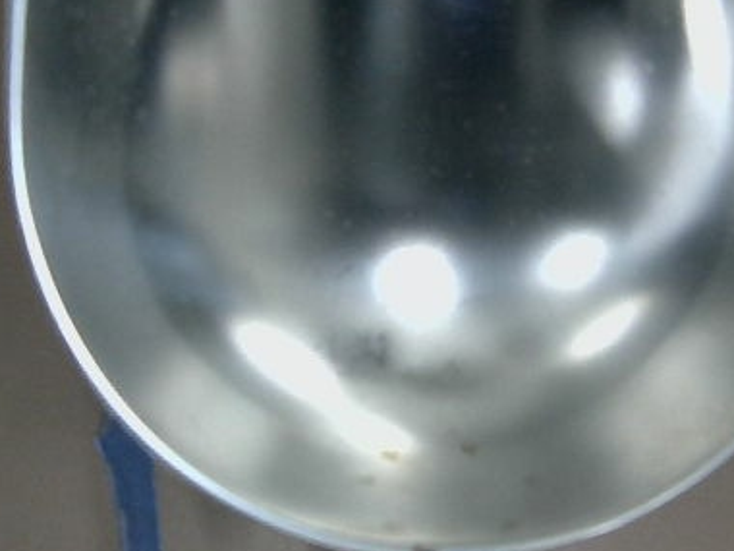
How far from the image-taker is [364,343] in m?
0.125

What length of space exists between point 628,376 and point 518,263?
0.022 metres

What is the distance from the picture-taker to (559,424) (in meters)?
0.121

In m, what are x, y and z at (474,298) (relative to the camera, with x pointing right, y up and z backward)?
(0.015, -0.003, -0.129)

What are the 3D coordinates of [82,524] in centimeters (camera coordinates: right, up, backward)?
(-5.3, -4.6, -16.8)

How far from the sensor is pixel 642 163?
127 mm

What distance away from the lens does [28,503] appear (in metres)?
0.165

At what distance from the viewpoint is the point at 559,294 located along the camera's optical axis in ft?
0.420

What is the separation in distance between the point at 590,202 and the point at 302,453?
0.177ft

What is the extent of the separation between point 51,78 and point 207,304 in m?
0.035

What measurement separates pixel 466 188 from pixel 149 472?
0.264ft

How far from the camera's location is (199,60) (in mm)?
120

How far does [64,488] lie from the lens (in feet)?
0.540

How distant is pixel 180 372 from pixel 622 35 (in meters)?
0.077

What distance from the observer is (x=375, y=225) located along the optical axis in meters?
0.129

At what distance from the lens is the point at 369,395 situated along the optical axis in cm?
12.3

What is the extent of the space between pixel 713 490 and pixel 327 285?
0.323ft

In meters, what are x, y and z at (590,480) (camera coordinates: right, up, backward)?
(0.029, -0.026, -0.115)
